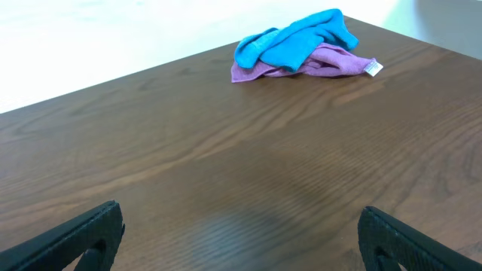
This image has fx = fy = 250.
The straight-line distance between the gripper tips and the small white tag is 41.1 cm.
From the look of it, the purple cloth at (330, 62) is 41.0 cm from the camera.
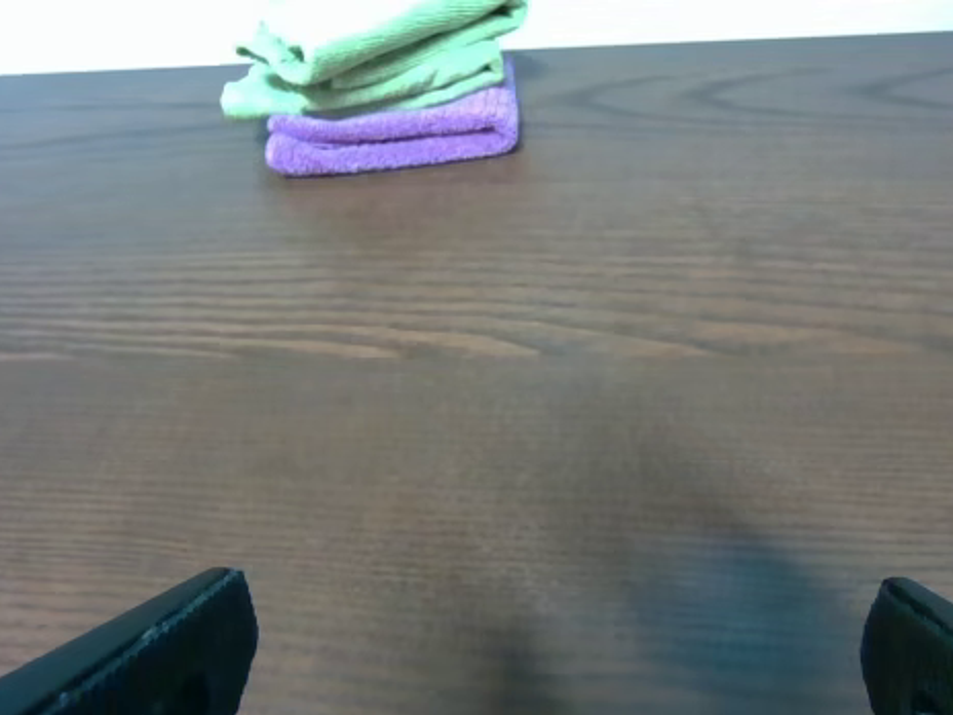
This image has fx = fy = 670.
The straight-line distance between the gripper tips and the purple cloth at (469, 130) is 36.2 cm.
